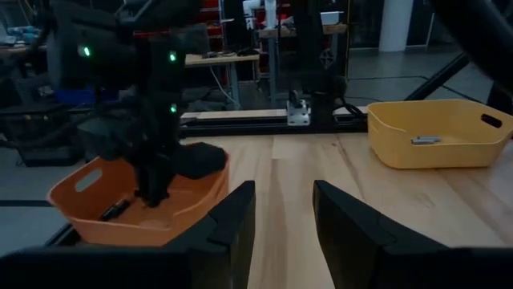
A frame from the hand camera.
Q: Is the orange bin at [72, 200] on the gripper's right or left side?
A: left
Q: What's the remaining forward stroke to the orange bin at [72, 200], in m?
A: 0.184 metres
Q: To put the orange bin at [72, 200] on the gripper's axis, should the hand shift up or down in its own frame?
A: down
